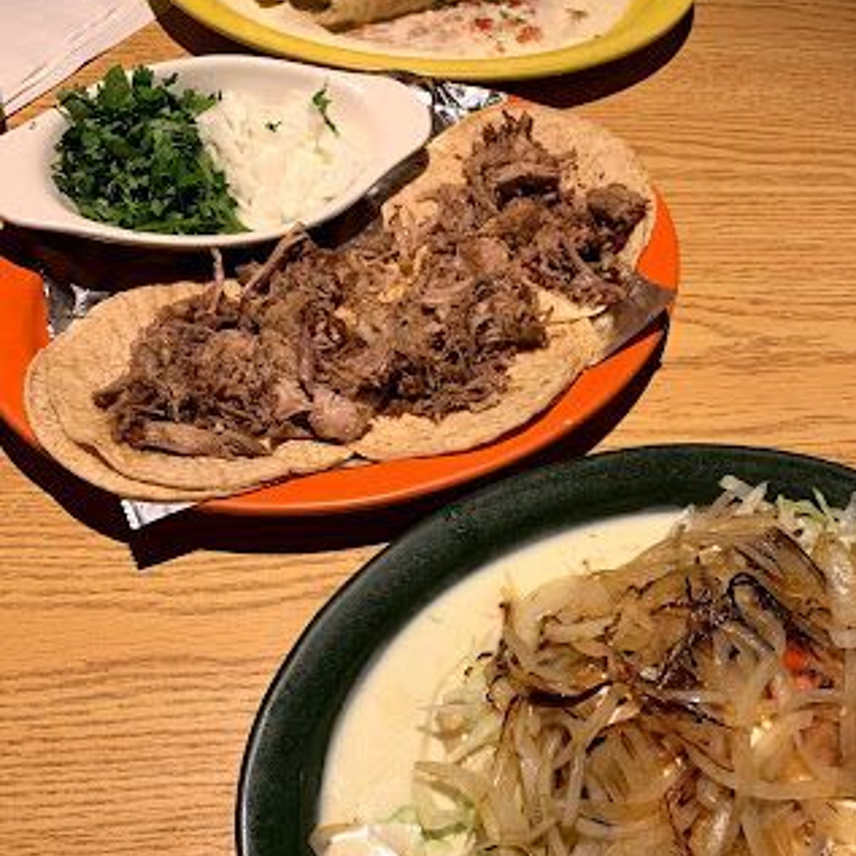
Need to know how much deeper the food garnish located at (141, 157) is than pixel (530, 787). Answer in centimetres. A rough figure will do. 17 cm
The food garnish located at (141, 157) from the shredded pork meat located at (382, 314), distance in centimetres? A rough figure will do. 11 cm
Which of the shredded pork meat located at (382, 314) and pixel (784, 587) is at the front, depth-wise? Pixel (784, 587)
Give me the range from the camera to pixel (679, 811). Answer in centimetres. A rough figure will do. 59 cm
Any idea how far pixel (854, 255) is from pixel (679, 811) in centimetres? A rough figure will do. 33 cm
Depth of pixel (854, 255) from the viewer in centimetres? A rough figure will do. 83 cm
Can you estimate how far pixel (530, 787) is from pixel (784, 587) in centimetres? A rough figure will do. 11 cm
